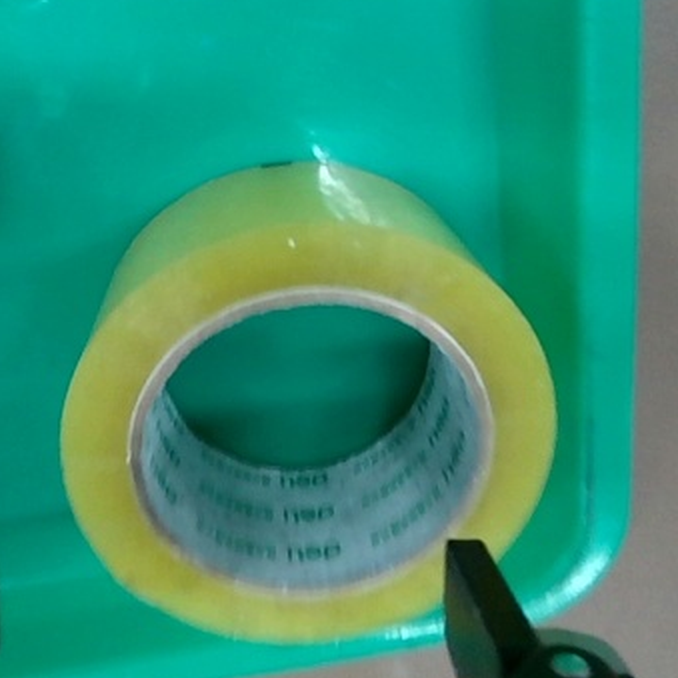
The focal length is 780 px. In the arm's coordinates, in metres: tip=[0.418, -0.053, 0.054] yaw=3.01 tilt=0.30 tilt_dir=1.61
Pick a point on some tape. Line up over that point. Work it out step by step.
Tape: pixel (247, 549)
Spot straight below the gripper: (223, 401)
Gap right in the image ~ 0.005 m
Gap up in the image ~ -0.025 m
Image right, in the arm's axes = (cos(yaw), sin(yaw)) = (cos(3.01), sin(3.01)) = (-0.991, 0.131)
Image up, in the arm's axes = (-sin(yaw), cos(yaw)) = (-0.131, -0.991)
Move = gap right * image right + gap up * image up = 0.005 * (-0.991, 0.131) + (-0.025) * (-0.131, -0.991) = (-0.002, 0.025) m
New position = tip + move = (0.418, -0.053) + (-0.002, 0.025) = (0.416, -0.028) m
Length of the move = sqrt((-0.002)**2 + 0.025**2) = 0.025 m
Lined up before moving (within 0.02 m)? 0.025 >= 0.02, so no
